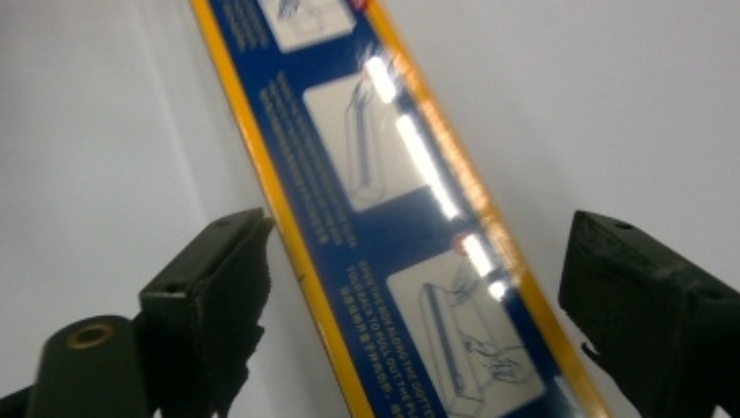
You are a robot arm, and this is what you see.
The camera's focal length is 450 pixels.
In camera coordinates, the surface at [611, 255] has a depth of 8 centimeters.
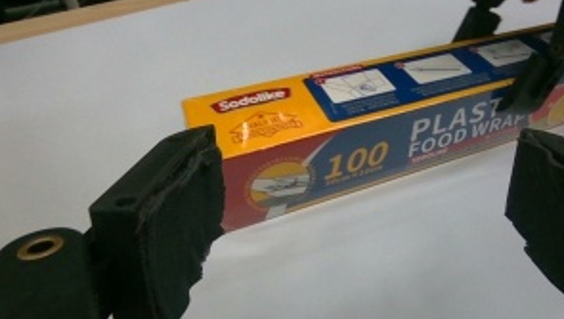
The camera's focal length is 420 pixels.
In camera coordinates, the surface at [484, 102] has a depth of 22 centimeters.
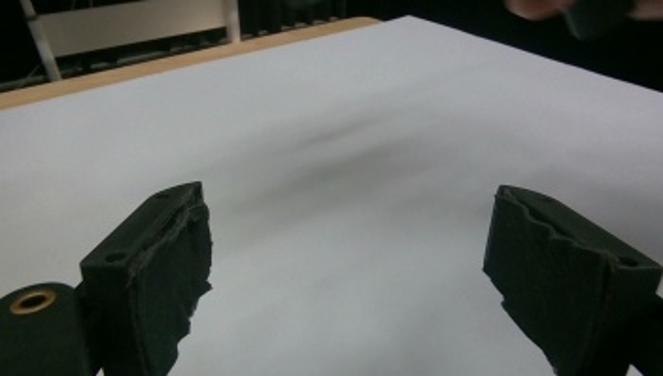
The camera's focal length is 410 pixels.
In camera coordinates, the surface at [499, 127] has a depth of 38 centimeters.
